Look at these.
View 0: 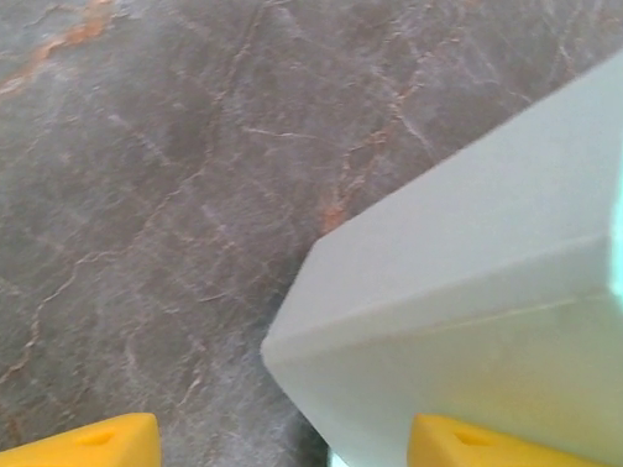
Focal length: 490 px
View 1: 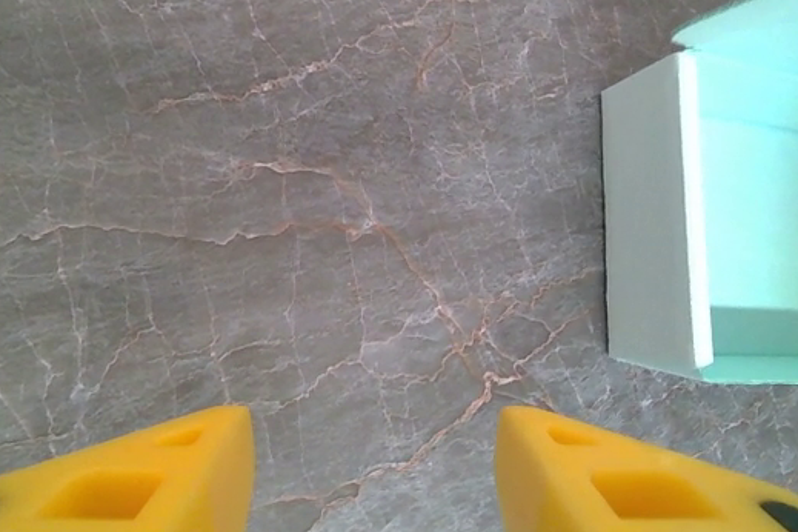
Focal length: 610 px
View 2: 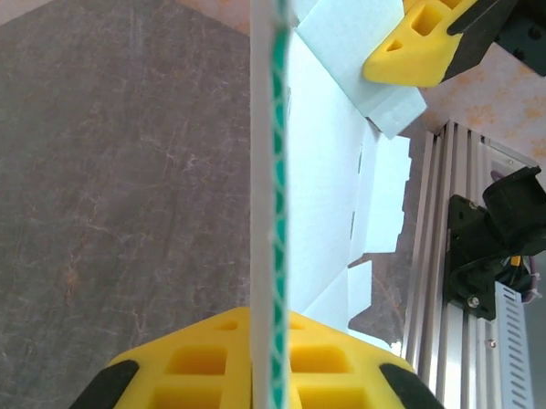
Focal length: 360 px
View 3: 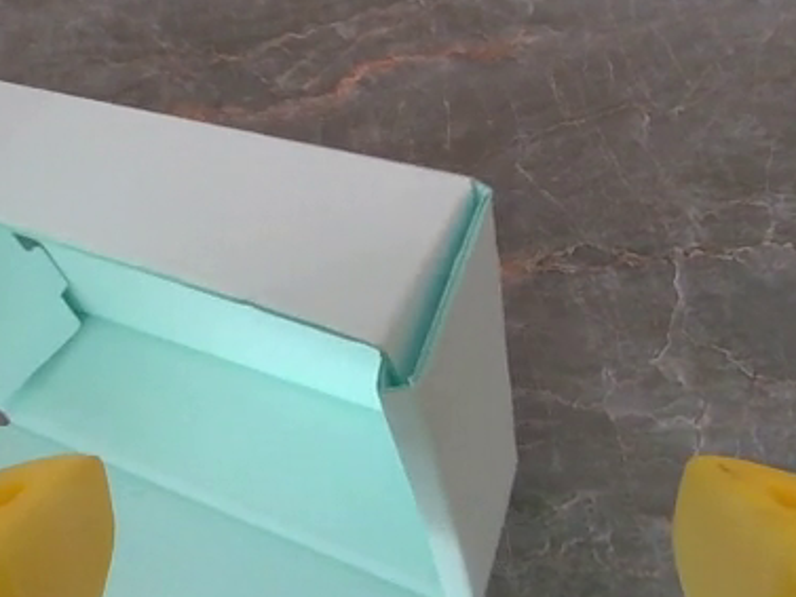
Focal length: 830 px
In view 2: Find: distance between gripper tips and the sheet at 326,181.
I'd put it at 10.0 cm.

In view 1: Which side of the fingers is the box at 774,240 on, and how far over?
That's 16.9 cm to the right.

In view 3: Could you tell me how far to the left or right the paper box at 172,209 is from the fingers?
3.9 cm to the left or so.

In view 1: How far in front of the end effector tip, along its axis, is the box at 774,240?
Around 15.6 cm forward.

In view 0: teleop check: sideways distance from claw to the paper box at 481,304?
Should be 2.8 cm to the right.

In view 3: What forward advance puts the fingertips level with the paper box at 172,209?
About 6.0 cm along the axis.

